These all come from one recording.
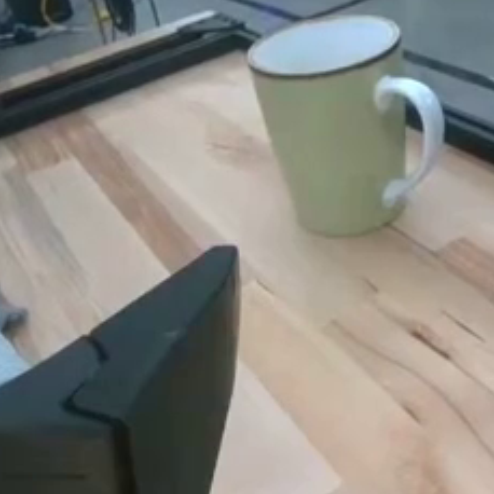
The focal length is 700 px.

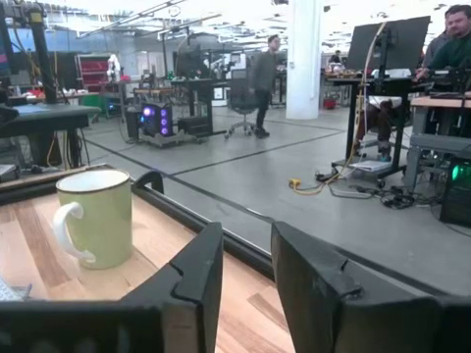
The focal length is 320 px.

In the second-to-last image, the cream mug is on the right.
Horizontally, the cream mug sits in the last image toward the left.
